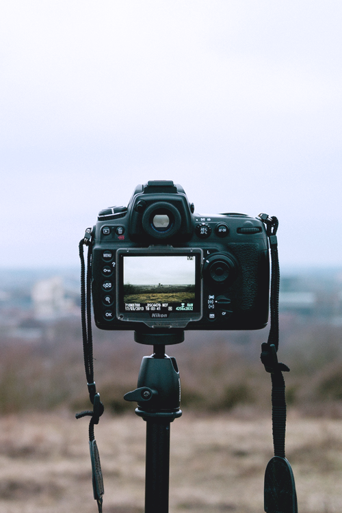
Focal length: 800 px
The actual length of the tripod head knob is close to 2.8 centimetres.
The estimated width of the dslr camera is 14.7 centimetres.
Straight-line distance, the camera lcd screen at (160, 286) to the tripod head knob at (141, 395): 9.3 centimetres.
The real width of the camera lcd screen is roughly 6.7 centimetres.
